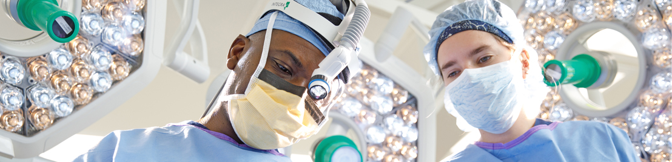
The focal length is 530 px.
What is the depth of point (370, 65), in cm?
113.4
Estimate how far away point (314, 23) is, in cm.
77.9
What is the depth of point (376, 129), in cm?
114.8
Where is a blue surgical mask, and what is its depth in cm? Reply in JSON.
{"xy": [486, 97], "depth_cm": 83.5}
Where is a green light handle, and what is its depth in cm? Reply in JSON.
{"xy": [572, 72], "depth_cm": 102.1}
